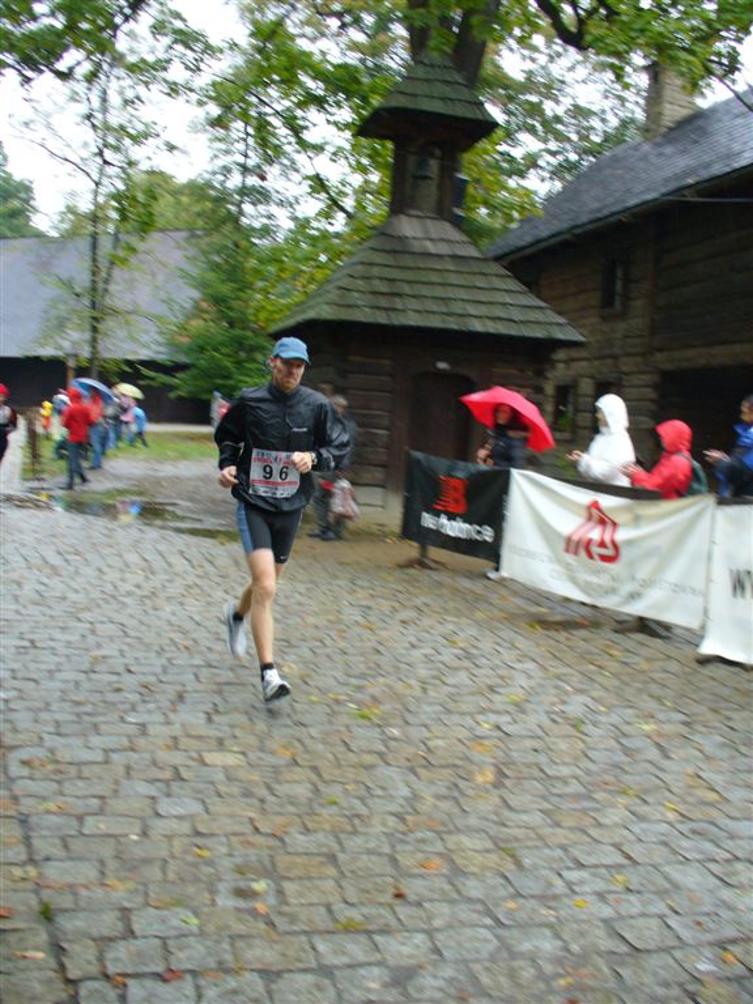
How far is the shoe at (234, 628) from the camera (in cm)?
562.0
